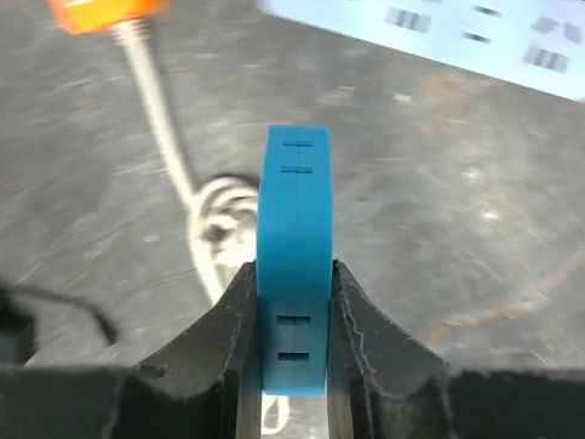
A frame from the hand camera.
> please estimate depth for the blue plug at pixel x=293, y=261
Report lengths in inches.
4.4
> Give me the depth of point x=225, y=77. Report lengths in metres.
0.309
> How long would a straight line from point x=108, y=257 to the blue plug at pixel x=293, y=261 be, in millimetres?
292
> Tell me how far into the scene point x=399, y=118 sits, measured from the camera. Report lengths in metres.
0.300
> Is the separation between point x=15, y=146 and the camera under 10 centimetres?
Nope
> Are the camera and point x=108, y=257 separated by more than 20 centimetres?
Yep
